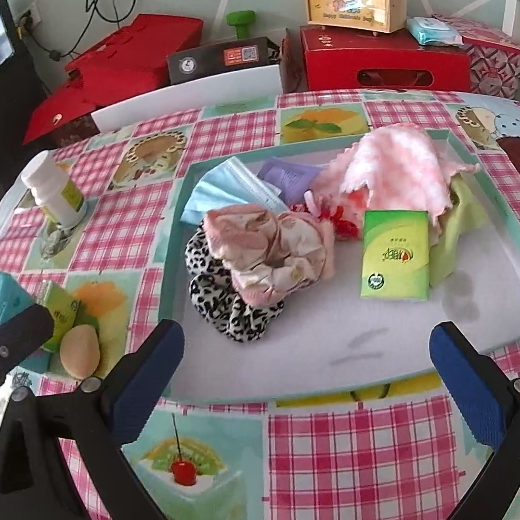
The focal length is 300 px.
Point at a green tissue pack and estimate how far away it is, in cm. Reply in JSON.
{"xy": [396, 255], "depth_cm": 19.6}
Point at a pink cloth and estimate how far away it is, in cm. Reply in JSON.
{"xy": [396, 171], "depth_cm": 23.6}
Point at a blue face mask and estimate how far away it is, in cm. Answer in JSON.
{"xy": [227, 190], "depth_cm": 25.3}
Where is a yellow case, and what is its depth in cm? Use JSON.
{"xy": [355, 5], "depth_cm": 46.7}
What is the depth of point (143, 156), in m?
0.38
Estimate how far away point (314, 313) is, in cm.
21.2
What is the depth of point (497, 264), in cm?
21.6
